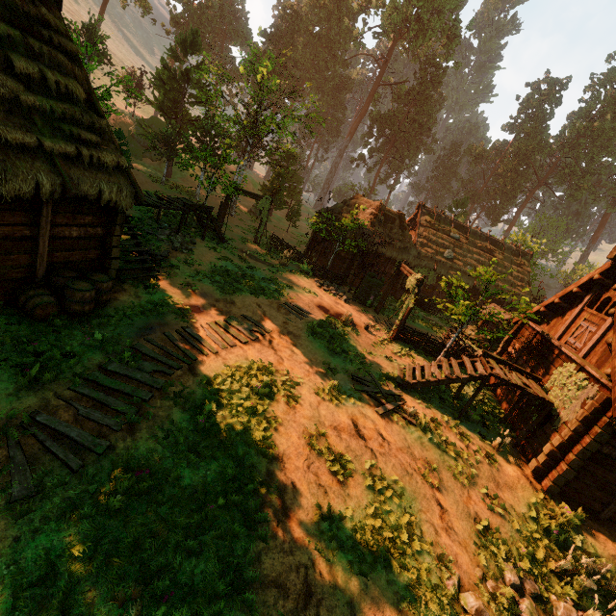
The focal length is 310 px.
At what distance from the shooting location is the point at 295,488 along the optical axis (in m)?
6.69

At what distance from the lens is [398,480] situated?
817 centimetres

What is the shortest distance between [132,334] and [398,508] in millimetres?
8444

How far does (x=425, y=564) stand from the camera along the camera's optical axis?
655cm

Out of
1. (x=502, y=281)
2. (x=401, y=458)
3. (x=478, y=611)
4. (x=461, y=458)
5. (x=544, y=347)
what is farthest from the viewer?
(x=502, y=281)

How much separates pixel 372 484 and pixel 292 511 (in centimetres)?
244

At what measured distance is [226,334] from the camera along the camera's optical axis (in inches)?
425

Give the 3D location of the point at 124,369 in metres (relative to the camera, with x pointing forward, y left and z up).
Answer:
(7.46, 4.44, -1.48)

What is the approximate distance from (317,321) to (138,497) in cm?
919

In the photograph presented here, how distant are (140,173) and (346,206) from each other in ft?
67.0

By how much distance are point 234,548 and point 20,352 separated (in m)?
6.17

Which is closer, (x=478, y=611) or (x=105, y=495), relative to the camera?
(x=105, y=495)

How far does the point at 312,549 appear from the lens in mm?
5805

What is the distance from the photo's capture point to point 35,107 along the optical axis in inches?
284

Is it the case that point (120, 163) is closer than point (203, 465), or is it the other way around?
point (203, 465)

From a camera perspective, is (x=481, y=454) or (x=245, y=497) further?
(x=481, y=454)

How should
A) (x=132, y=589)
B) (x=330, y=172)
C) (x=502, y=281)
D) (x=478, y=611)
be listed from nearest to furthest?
(x=132, y=589) → (x=478, y=611) → (x=502, y=281) → (x=330, y=172)

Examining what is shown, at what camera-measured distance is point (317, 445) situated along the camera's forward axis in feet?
25.5

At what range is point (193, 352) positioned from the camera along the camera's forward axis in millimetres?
9172

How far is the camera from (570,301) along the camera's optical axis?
13.7m

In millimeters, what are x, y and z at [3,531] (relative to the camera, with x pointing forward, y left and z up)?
(4184, 4138, -3040)

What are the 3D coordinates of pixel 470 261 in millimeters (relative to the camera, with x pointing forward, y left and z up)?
(27875, -14678, 4225)

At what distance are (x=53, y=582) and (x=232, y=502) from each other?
2606 millimetres
